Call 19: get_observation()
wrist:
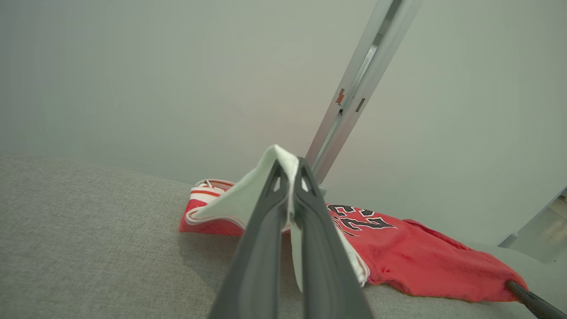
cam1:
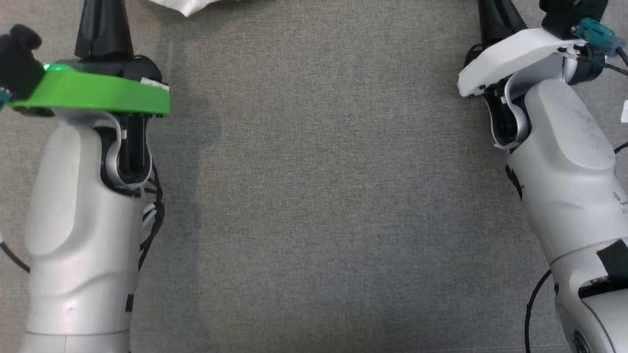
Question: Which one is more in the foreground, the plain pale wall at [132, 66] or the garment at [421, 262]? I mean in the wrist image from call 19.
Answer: Comparing the plain pale wall at [132, 66] with the garment at [421, 262], the nearer to the camera is the garment.

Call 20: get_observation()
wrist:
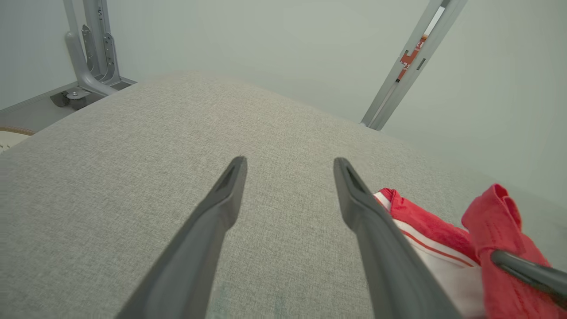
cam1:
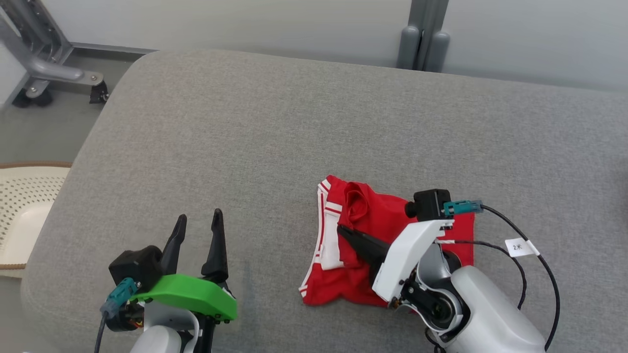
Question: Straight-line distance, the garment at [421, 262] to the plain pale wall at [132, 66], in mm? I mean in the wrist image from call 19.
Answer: distance from the garment at [421, 262] to the plain pale wall at [132, 66] is roughly 602 millimetres

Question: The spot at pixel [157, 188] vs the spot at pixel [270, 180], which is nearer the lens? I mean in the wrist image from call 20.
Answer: Looking at the spot at pixel [157, 188] and the spot at pixel [270, 180], what sits nearer the lens is the spot at pixel [157, 188].

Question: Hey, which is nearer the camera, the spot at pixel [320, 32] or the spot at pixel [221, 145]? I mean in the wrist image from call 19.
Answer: Of the spot at pixel [320, 32] and the spot at pixel [221, 145], the one in front from the camera's view is the spot at pixel [320, 32].

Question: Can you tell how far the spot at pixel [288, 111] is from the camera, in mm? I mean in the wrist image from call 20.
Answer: Along the camera's viewing axis, the spot at pixel [288, 111] is 402 millimetres out.

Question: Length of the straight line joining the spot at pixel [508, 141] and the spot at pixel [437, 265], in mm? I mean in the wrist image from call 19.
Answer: Taking depth into account, the spot at pixel [508, 141] and the spot at pixel [437, 265] are 591 millimetres apart.

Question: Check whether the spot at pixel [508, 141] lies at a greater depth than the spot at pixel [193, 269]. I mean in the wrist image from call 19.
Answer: Yes

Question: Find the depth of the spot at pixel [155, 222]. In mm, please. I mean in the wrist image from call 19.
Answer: The estimated depth of the spot at pixel [155, 222] from the camera is 196 millimetres.

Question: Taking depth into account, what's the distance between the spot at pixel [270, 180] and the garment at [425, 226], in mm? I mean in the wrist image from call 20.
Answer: The estimated distance from the garment at [425, 226] to the spot at pixel [270, 180] is 178 millimetres.

